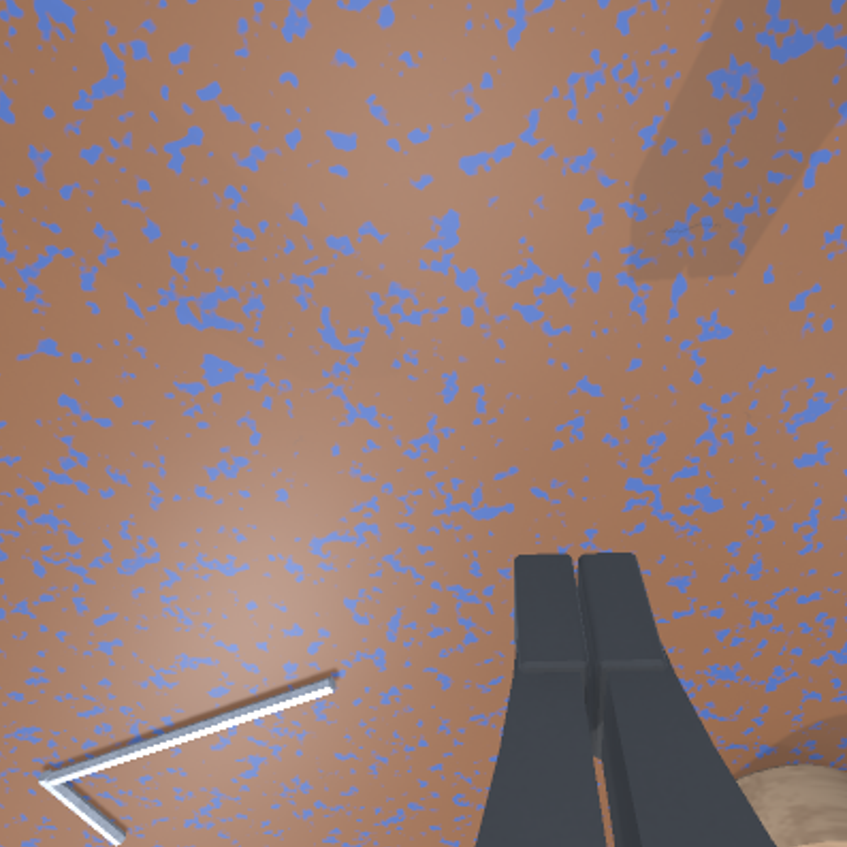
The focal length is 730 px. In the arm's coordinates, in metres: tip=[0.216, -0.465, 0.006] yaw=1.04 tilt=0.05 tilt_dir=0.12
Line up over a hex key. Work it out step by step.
Hex key: pixel (163, 741)
Spot straight below the gripper: (546, 453)
Offset right in the image ≈ -0.087 m
Offset up in the image ≈ -0.072 m
Image right, in the arm's axes = (cos(yaw), sin(yaw)) = (cos(1.04), sin(1.04)) = (0.506, 0.862)
Image up, in the arm's axes = (-sin(yaw), cos(yaw)) = (-0.862, 0.506)
Move = offset right × image right + offset up × image up = -0.087 × (0.506, 0.862) + (-0.072) × (-0.862, 0.506) = (0.018, -0.111) m
New position = tip + move = (0.216, -0.465) + (0.018, -0.111) = (0.234, -0.576) m
Length of the move = √(0.018² + (-0.111)²) = 0.112 m
Lined up already (within 0.02 m)? 0.112 ≥ 0.02, so no
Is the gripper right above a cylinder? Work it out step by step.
Cylinder: pixel (833, 843)
Spot straight below the gripper: (546, 453)
Offset right in the image ≈ 0.064 m
Offset up in the image ≈ -0.093 m
Image right, in the arm's axes = (cos(yaw), sin(yaw)) = (cos(1.04), sin(1.04)) = (0.506, 0.862)
Image up, in the arm's axes = (-sin(yaw), cos(yaw)) = (-0.862, 0.506)
Move = offset right × image right + offset up × image up = 0.064 × (0.506, 0.862) + (-0.093) × (-0.862, 0.506) = (0.113, 0.008) m
New position = tip + move = (0.216, -0.465) + (0.113, 0.008) = (0.329, -0.457) m
Length of the move = √(0.113² + 0.008²) = 0.113 m
Lined up (within 0.02 m)? 0.113 ≥ 0.02, so no
